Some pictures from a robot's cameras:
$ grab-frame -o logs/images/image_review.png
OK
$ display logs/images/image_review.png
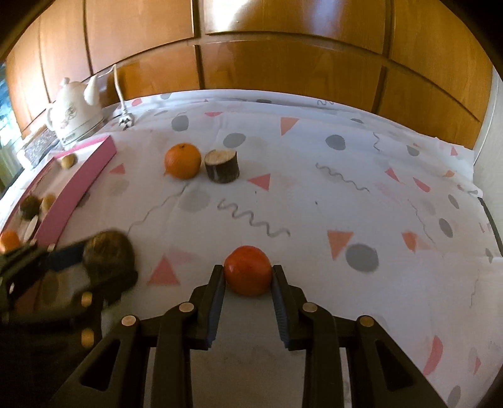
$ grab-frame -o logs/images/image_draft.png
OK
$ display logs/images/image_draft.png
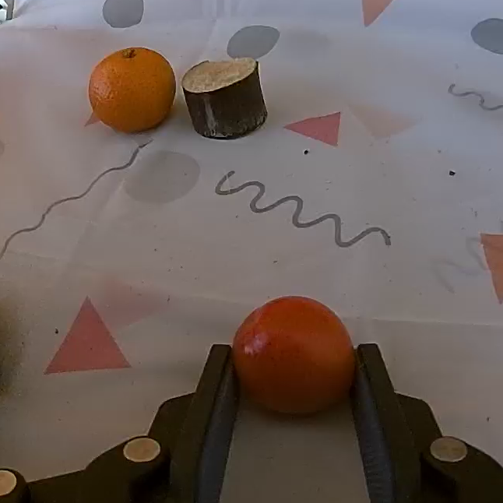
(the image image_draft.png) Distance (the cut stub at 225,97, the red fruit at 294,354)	11.8 cm.
